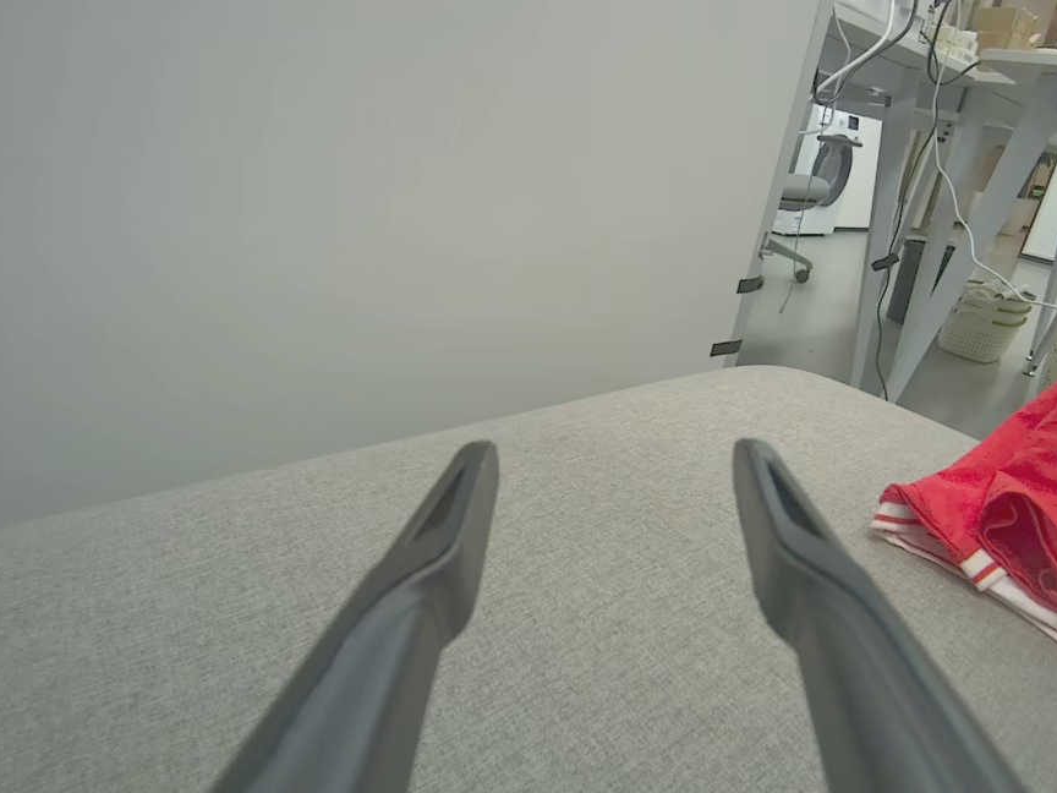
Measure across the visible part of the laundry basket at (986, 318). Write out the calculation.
True size ≈ 23.3 cm
Endpoints: (962, 356), (1004, 291)
Apparent size = √((1004 - 962)² + (356 - 291)²) = 77 px
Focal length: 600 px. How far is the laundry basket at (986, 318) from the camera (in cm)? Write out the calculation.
Distance from the camera = focal length × true size / apparent size = 600 × 23.3 / 77 = 181.6 cm
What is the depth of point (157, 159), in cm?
40.1
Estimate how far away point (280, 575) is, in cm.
24.7
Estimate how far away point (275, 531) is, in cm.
27.3
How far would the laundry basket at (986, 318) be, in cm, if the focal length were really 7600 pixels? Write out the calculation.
Distance from the camera = focal length × true size / apparent size = 7600 × 23.3 / 77 = 2299.7 cm
